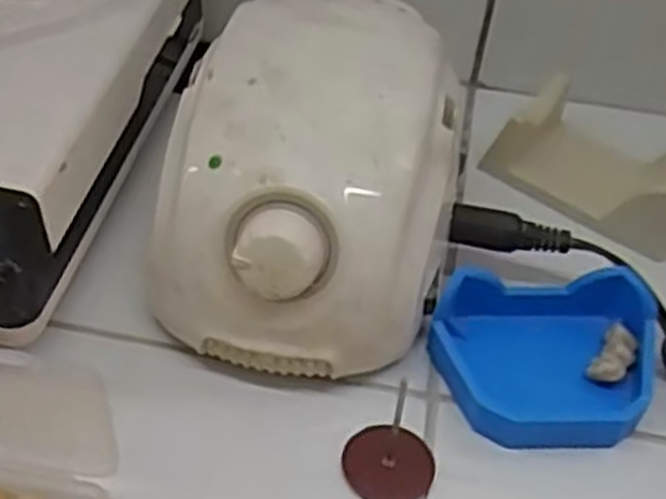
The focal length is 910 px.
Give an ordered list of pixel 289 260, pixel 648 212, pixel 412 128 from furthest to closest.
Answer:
pixel 648 212, pixel 412 128, pixel 289 260

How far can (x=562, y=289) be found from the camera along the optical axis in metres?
0.348

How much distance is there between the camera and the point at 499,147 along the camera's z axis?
0.411 meters

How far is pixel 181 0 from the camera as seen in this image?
0.408m

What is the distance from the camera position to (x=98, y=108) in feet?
1.104

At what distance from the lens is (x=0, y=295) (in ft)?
0.962

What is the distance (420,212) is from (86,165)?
122 mm

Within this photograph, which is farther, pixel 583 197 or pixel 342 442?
pixel 583 197

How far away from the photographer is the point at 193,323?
1.042 feet

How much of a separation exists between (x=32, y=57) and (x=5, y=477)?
0.520 ft

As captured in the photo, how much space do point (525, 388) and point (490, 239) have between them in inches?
2.39

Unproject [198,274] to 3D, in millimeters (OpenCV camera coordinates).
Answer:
(-46, 8, 310)

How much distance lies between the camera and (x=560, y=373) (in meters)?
0.337

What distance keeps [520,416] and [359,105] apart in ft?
0.391

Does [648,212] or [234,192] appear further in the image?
[648,212]

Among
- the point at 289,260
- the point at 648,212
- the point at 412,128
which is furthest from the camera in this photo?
the point at 648,212

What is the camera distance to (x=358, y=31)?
1.122ft

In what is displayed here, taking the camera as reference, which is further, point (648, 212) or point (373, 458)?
point (648, 212)

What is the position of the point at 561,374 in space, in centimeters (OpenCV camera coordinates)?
(8.3, 4.6, 33.6)

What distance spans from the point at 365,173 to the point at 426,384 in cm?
8.3

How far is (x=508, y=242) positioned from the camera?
355 mm

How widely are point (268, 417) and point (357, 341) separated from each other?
0.136ft

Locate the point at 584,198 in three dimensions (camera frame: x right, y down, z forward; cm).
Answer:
(11.0, -2.2, 40.6)
